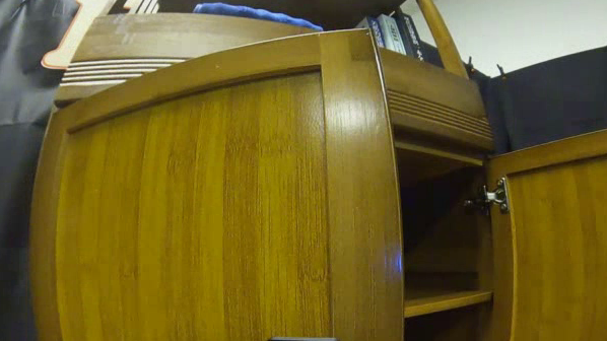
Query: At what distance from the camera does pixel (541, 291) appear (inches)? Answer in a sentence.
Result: Pixel (541, 291) sits about 12.5in away.
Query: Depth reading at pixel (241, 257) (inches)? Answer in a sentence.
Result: I'd say 5.7in.
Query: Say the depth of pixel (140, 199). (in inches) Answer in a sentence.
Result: I'd say 6.2in.
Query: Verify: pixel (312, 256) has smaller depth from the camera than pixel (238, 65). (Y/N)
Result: Y.
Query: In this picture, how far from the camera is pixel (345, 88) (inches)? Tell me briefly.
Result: Roughly 6.7in from the viewpoint.
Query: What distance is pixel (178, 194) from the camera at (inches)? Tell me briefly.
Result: 6.2in.
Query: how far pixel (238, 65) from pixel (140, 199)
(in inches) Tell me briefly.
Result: 3.9in
